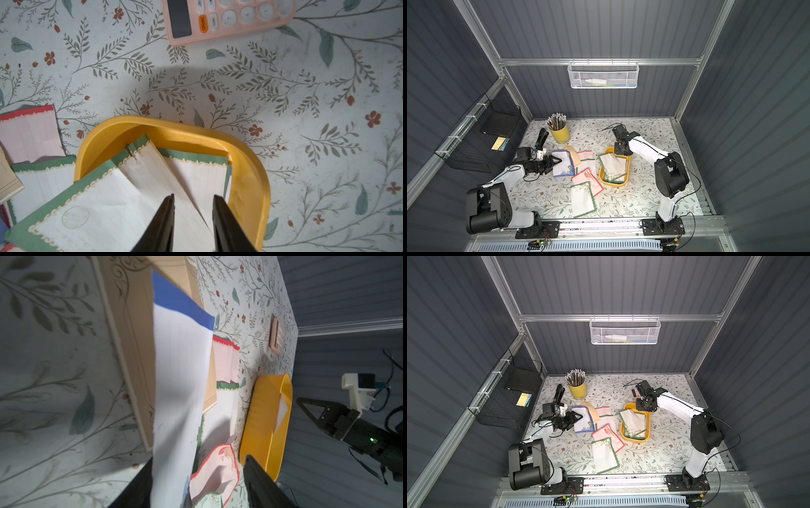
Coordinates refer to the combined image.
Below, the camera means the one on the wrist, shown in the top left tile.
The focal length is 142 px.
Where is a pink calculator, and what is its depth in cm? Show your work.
Pixel: (228, 19)
Edges: (165, 23), (286, 23)
Size in pixels = 286 - 165 = 121 px
Real size: about 13.1 cm
Depth = focal length * real size / size in pixels = 142 * 13.1 / 121 = 15.4 cm
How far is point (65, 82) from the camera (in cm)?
18.6
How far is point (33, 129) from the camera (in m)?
0.19
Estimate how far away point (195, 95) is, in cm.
17.4
